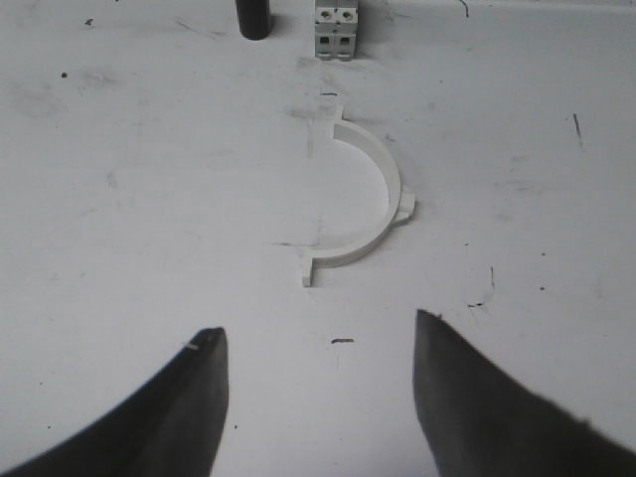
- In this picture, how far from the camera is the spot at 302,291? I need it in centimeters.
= 35.2
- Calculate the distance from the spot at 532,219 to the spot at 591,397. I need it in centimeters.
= 13.0
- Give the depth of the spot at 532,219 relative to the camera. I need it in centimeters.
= 37.6
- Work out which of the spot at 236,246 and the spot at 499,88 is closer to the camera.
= spot at 236,246
